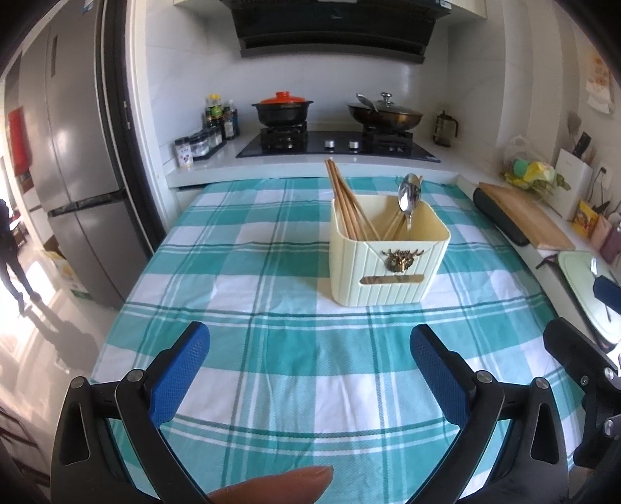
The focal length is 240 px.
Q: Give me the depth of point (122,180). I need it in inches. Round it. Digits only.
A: 25
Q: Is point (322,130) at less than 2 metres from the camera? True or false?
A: true
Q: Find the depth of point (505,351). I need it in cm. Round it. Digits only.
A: 26
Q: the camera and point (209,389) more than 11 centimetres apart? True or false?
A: true
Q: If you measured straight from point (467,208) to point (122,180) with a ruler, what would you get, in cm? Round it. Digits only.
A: 116
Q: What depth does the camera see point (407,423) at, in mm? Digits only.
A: 216
